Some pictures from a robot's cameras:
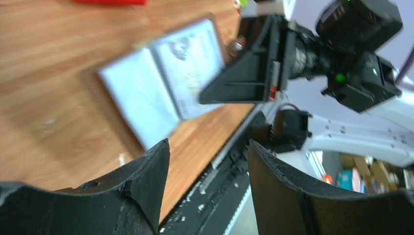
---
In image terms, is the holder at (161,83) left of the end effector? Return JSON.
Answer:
{"estimate": true}
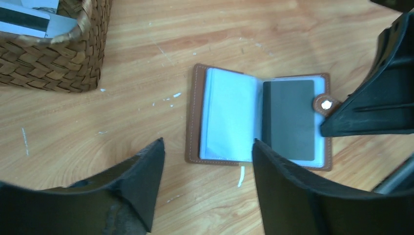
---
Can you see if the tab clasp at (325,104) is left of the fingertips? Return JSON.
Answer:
{"estimate": false}
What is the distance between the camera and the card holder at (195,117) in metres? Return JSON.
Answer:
{"estimate_m": 0.216}
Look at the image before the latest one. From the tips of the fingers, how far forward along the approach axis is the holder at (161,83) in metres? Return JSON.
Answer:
{"estimate_m": 0.088}
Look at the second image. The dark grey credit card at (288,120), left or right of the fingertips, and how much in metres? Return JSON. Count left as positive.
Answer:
{"left_m": -0.083}
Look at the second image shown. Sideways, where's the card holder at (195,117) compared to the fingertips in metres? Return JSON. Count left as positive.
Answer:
{"left_m": 0.014}
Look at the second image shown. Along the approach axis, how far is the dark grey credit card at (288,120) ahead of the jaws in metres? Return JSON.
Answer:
{"estimate_m": 0.058}
